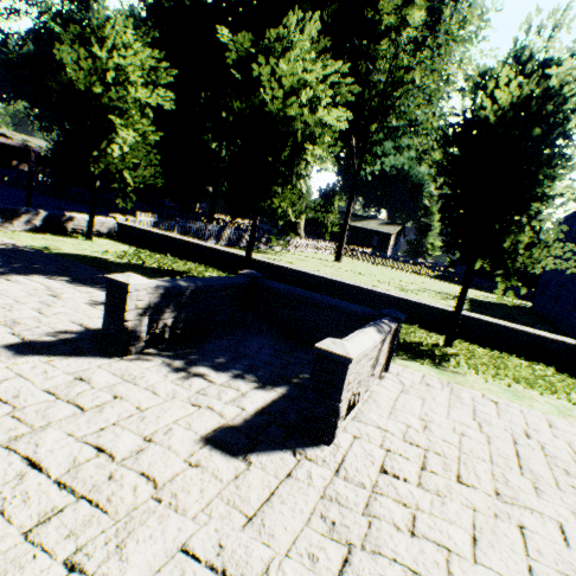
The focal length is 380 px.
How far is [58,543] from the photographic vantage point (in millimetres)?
2490

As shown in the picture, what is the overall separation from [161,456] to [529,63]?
10314mm

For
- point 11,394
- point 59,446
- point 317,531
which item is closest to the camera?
point 317,531

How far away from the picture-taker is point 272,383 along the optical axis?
17.9 feet

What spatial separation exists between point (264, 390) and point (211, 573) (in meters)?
2.81

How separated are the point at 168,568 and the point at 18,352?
377cm

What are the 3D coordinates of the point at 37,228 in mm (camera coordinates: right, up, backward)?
(-8814, 2072, -14538)

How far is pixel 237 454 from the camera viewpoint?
12.1ft

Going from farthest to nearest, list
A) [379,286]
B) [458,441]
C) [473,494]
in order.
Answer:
[379,286] → [458,441] → [473,494]

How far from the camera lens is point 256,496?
125 inches

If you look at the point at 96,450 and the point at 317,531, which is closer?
the point at 317,531

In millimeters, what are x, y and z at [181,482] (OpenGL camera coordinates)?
(-865, -1629, -3188)

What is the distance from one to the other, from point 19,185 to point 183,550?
4597 cm

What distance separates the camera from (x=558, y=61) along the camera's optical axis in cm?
838

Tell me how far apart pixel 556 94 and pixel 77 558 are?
10961 mm

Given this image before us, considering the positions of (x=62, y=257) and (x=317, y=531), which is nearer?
(x=317, y=531)

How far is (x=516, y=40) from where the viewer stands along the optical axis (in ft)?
26.7

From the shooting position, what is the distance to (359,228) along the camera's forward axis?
63668 mm

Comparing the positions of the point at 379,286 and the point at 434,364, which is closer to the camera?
the point at 434,364

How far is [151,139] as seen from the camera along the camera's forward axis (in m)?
14.7

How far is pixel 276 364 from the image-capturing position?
6234 mm

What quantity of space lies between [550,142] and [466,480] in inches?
277

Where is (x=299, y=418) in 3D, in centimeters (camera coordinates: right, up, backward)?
(16, -161, -458)
